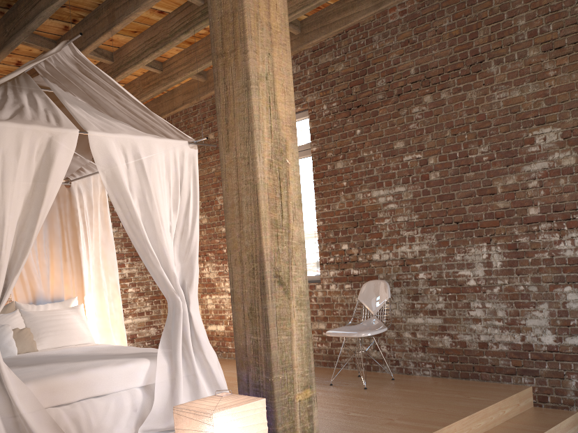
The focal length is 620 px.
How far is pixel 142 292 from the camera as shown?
27.2ft

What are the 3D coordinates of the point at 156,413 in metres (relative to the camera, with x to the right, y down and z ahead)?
(-0.93, 1.39, 4.29)

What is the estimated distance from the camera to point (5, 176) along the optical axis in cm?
383

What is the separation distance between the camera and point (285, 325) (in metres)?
2.98

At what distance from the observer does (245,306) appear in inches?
120

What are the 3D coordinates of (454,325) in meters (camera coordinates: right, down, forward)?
(1.42, 0.93, 5.15)

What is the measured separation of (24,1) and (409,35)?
127 inches

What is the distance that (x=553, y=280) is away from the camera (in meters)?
4.52

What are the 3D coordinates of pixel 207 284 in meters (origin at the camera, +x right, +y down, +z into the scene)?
(-1.01, 0.86, 7.71)

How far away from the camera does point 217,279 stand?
7.56m

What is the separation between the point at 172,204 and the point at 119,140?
0.60m

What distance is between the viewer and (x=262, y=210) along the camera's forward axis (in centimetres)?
296

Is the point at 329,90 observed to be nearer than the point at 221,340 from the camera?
Yes

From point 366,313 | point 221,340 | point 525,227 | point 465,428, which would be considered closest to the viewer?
point 465,428

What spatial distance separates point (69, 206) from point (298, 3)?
9.88 feet

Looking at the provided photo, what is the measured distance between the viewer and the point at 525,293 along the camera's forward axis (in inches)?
184

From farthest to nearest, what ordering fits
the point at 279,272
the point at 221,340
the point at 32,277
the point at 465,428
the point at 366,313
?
1. the point at 221,340
2. the point at 32,277
3. the point at 366,313
4. the point at 465,428
5. the point at 279,272

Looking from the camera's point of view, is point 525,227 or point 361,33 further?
point 361,33

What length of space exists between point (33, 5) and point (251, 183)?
3335 millimetres

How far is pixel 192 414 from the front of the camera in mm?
2747

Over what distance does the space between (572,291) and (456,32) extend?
231 cm

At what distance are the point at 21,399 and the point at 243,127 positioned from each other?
2225mm

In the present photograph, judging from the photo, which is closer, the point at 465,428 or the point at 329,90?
the point at 465,428
